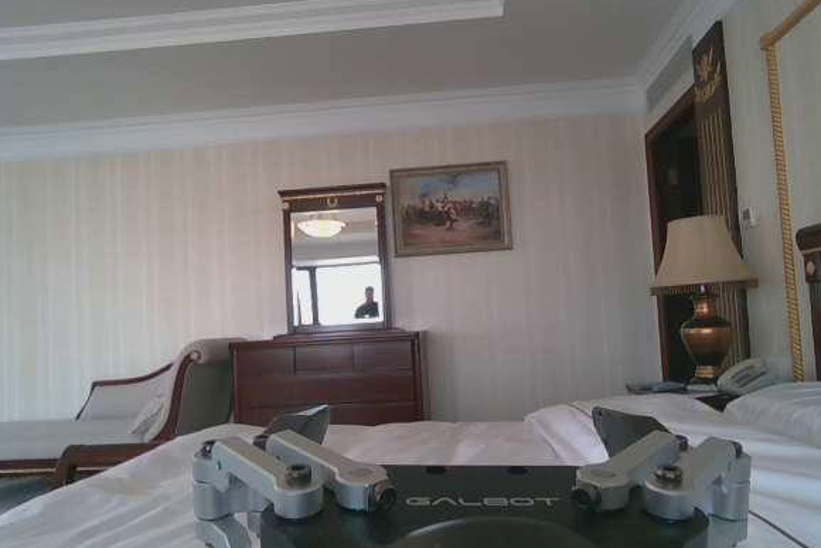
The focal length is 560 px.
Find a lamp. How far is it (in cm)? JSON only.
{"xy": [702, 258], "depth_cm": 228.5}
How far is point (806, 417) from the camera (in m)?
1.358
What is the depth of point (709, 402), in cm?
187.6
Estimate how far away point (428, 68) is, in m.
3.356
